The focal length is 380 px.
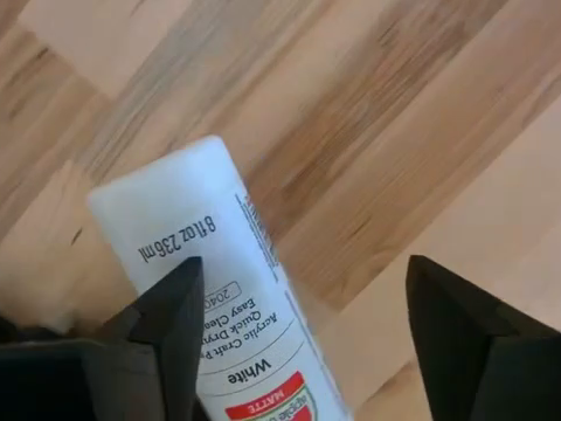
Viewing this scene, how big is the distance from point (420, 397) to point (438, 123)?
0.417ft

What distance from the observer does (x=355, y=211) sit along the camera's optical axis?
0.509ft

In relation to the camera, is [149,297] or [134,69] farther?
[134,69]

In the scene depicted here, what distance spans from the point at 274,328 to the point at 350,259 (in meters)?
0.059

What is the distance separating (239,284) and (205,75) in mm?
78

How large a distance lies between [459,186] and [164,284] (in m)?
0.126

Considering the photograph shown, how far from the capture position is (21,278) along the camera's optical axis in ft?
0.486

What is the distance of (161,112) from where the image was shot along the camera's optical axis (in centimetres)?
13.8

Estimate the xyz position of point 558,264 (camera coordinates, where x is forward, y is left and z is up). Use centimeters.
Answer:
(17.1, -12.2, -2.4)

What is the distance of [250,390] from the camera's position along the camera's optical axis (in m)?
0.113

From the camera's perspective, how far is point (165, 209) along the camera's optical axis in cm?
9.8

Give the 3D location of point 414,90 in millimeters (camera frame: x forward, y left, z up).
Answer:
(146, -51, 45)

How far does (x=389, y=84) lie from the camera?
0.473ft

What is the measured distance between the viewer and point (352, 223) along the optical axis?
0.514 ft

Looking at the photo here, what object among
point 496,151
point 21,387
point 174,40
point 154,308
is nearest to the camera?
point 21,387

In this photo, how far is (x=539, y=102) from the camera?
0.498ft

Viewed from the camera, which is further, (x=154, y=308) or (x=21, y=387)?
(x=154, y=308)
